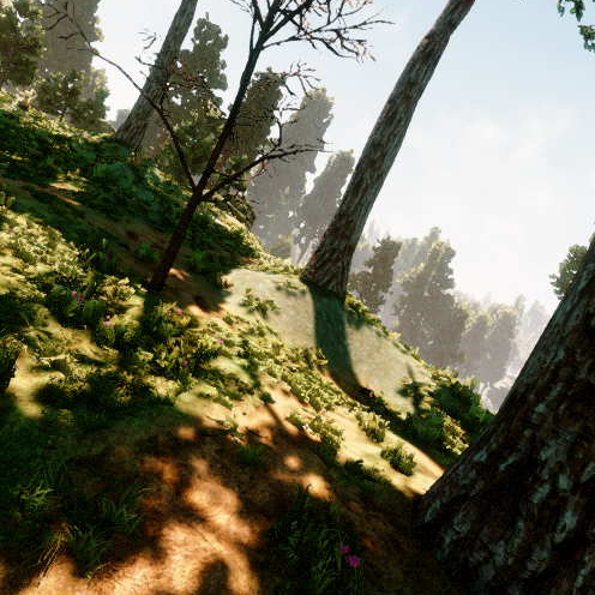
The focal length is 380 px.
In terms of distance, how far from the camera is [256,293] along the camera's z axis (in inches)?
310

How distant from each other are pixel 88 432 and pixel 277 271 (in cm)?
632

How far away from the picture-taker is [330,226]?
8.83 meters

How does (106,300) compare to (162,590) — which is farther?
(106,300)

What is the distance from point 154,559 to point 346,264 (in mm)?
6865

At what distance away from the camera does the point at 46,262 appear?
5114mm

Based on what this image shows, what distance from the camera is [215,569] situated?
2626 mm

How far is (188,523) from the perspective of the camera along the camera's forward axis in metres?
2.88

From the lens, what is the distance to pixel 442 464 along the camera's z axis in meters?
5.28

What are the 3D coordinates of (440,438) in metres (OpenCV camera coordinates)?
(2.16, 2.10, 5.88)

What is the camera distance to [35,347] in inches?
147

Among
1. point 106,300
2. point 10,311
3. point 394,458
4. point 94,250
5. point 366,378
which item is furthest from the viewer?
point 366,378

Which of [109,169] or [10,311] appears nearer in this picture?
[10,311]

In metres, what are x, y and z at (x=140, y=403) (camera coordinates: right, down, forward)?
(-1.50, 1.01, 3.81)

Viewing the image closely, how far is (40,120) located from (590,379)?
19204mm

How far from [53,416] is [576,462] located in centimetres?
410

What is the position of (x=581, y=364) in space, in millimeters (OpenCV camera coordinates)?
(2247, 519, 3020)

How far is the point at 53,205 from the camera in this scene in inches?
252

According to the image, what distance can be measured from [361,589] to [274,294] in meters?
5.75

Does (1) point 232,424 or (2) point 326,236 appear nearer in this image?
(1) point 232,424

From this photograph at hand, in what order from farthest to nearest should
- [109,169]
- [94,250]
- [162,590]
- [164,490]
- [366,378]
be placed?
1. [109,169]
2. [366,378]
3. [94,250]
4. [164,490]
5. [162,590]

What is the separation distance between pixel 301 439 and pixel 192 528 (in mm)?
1796

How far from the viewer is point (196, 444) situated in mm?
3671
